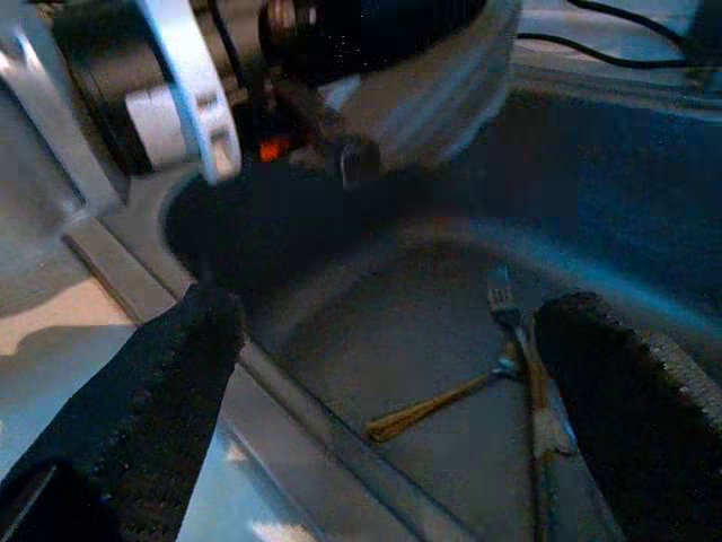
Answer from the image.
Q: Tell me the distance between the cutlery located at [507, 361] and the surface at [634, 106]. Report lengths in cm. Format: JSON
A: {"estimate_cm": 22.7}
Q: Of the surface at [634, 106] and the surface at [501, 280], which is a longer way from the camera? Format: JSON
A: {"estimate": "surface at [501, 280]"}
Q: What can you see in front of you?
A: I'm looking into a dim sink with a fork and other cutlery lying in it, with my gripper's dark fingers at either side and robotic equipment and cables near the top.
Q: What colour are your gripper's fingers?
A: Black
